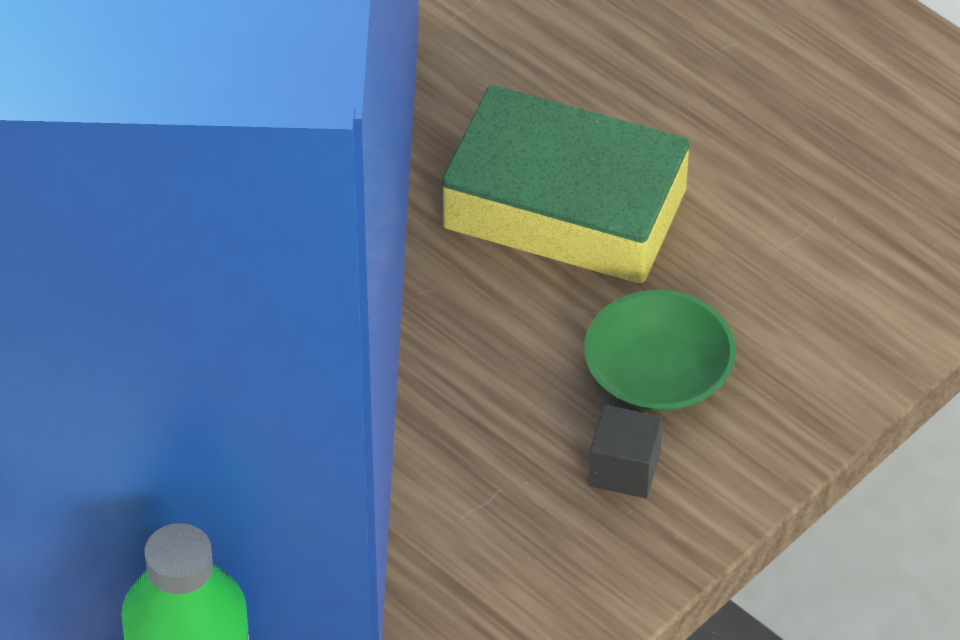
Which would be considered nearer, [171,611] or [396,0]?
[171,611]

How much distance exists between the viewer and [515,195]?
6.926 ft

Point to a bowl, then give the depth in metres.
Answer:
[660,350], 2.092 metres

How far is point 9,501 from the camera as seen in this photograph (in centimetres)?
186.2

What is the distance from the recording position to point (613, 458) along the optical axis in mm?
2018

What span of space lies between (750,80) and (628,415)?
0.874 ft

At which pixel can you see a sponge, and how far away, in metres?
[565, 183], 2.116 metres

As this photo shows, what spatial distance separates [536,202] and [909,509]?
1.839ft

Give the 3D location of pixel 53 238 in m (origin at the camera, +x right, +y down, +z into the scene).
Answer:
(-0.180, -0.034, 1.713)

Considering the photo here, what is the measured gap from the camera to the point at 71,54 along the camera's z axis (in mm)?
1679

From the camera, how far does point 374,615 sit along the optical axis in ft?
6.347

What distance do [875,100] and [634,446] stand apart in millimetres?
295

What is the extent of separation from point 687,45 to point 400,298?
250 millimetres

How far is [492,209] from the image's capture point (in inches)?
83.47

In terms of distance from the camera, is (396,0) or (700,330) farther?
(700,330)

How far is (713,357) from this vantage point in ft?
6.833

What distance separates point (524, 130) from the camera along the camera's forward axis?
84.22 inches

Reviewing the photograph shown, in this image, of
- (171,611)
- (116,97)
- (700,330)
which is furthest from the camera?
(700,330)

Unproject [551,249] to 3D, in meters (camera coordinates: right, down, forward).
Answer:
(0.038, -0.037, 2.128)
